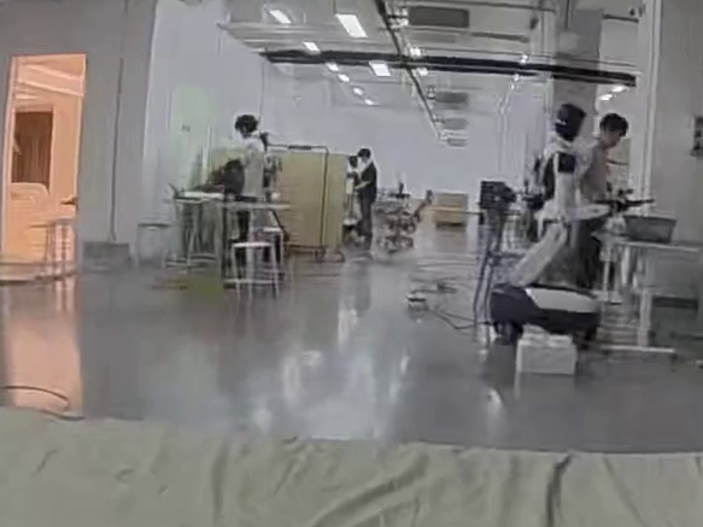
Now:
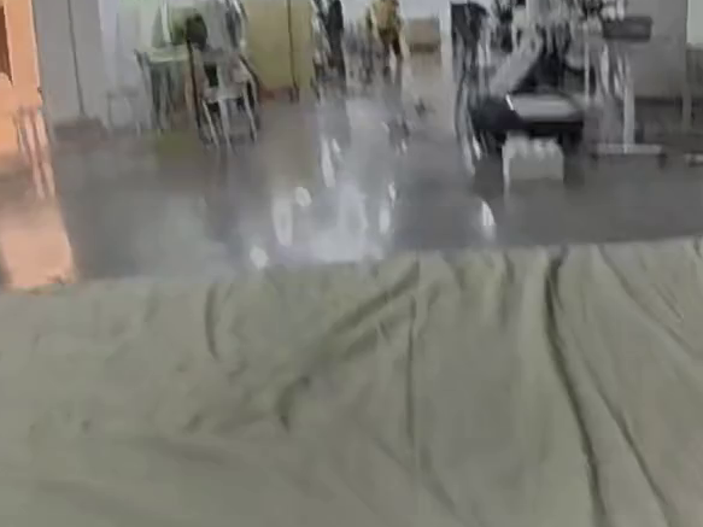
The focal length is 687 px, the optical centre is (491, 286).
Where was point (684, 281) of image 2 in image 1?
[683, 496]
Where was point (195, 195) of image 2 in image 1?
[211, 341]
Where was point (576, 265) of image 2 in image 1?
[580, 473]
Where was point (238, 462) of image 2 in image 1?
out of view
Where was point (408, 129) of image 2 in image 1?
[426, 305]
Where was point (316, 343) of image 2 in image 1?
[320, 521]
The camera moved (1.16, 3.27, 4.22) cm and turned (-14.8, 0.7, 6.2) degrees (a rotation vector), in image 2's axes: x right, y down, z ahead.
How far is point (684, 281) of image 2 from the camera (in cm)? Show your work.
Match in image 1: (683, 496)
Lens distortion: too large to triangulate
Estimated depth ≈ 104.2 cm
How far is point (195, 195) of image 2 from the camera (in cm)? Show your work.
Match in image 1: (211, 341)
Lens distortion: too large to triangulate
Estimated depth ≈ 396.0 cm
